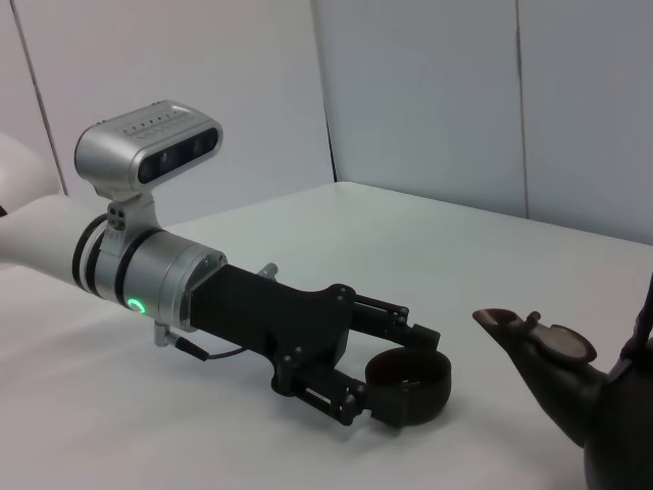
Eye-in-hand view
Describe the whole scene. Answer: A robot arm with a black two-finger gripper reaches in from the left over a white surface, holding a small dark round cup. A silver camera is mounted on top of the arm. At the right edge is part of a dark vessel with a spout, and pale panels stand behind.
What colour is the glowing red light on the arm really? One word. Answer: Green
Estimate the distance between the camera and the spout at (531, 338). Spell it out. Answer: Twenty-five centimetres
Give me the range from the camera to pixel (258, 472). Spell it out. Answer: Thirty-four centimetres
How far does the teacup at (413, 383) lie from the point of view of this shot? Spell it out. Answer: Thirty-seven centimetres
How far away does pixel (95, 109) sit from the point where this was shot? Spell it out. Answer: Seventy-eight centimetres
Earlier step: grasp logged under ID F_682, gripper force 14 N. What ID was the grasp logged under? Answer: F_682
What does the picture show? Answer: A robot gripper holds a small dark cup on a white surface, near a dark spouted vessel.
